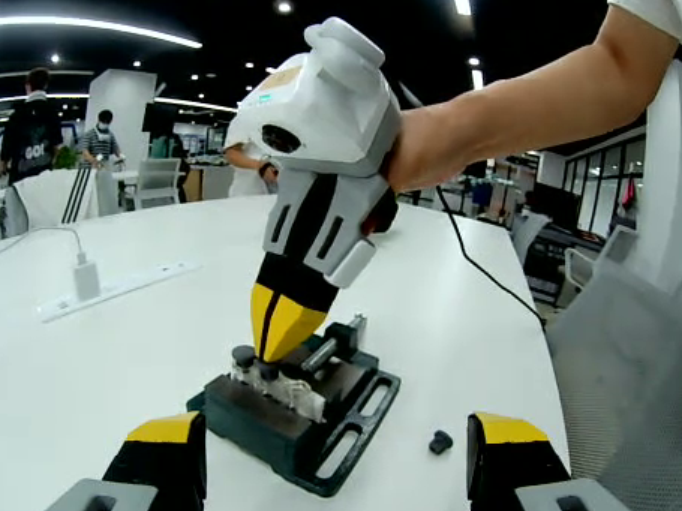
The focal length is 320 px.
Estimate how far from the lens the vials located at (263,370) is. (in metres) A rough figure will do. 0.20 m
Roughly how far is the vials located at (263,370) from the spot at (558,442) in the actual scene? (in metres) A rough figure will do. 0.29 m
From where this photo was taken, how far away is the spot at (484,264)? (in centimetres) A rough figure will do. 78 cm
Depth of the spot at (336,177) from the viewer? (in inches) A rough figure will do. 8 in
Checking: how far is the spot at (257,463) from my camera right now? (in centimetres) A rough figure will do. 18 cm
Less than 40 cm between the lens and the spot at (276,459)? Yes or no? yes
